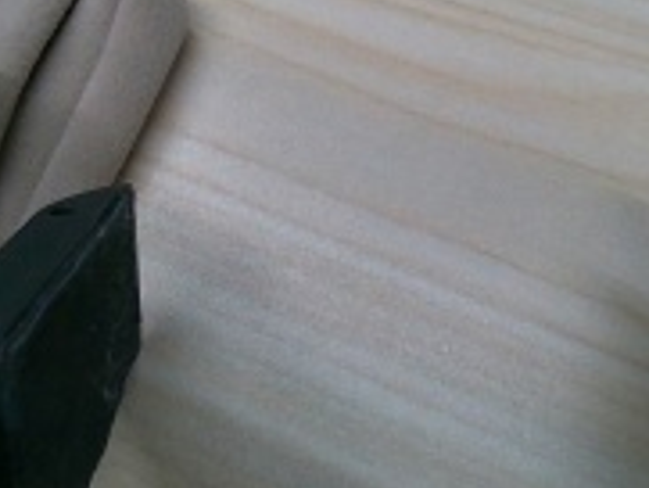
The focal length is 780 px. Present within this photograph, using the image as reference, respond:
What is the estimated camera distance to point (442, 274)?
0.371 feet

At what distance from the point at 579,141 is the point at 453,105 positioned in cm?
2.0

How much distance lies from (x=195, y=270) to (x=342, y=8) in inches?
2.12

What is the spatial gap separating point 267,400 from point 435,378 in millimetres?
23

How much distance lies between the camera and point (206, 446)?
0.339 feet

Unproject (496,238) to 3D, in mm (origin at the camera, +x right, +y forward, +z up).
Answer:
(25, 115, 1)

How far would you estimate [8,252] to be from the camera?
0.241ft

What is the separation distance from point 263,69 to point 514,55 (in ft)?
0.139

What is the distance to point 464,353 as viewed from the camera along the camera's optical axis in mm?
108

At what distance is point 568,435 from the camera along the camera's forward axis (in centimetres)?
10.4

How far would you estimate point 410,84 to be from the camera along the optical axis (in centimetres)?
12.7

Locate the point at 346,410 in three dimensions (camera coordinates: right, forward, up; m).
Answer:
(0.003, 0.105, -0.022)

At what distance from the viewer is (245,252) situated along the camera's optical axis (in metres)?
0.114

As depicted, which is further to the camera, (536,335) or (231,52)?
(231,52)

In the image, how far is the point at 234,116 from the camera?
125 millimetres

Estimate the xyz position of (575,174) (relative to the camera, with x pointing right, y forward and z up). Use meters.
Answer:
(0.039, 0.120, 0.011)

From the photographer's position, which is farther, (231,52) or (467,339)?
(231,52)

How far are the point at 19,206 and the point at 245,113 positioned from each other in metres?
0.040

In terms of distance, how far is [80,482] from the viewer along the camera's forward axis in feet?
0.248
